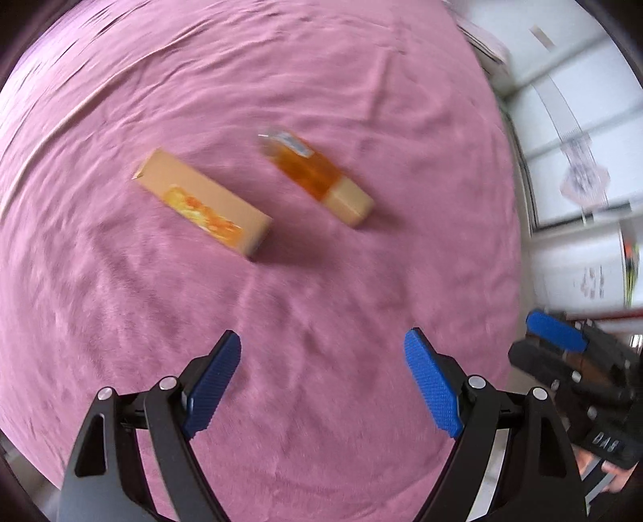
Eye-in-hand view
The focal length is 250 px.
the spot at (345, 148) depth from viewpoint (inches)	9.9
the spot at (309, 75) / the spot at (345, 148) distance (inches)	5.1
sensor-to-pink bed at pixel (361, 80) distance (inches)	10.9
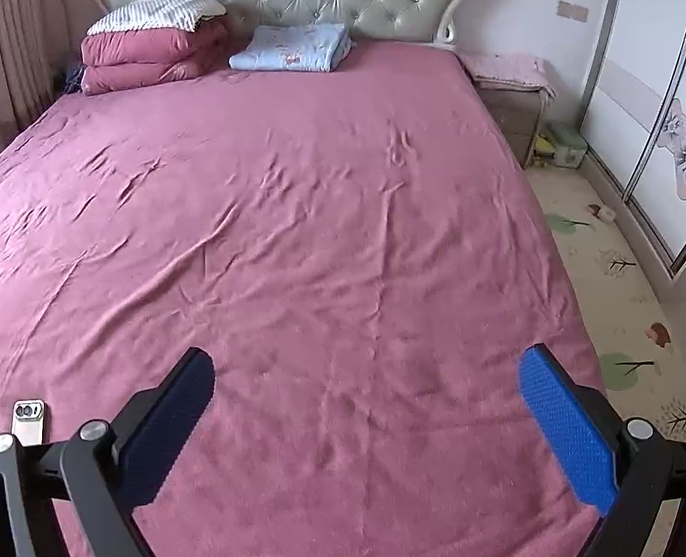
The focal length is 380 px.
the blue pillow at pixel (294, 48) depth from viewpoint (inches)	54.0
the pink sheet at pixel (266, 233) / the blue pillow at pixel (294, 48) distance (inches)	43.3
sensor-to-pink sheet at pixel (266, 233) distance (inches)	27.6
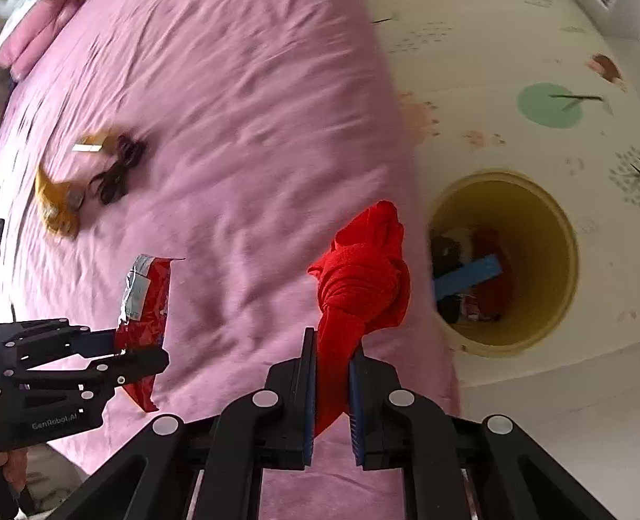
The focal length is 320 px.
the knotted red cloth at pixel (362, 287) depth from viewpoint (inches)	4.6
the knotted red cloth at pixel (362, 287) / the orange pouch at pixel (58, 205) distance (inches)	19.2
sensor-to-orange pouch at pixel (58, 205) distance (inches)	14.3
